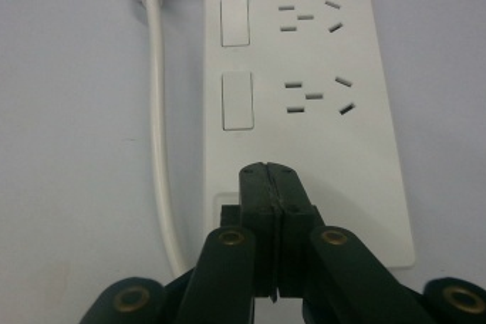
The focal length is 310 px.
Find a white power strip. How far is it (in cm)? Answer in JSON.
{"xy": [297, 114], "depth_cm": 13.9}
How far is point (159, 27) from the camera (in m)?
0.161
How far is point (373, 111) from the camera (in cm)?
13.7
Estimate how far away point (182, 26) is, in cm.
18.7
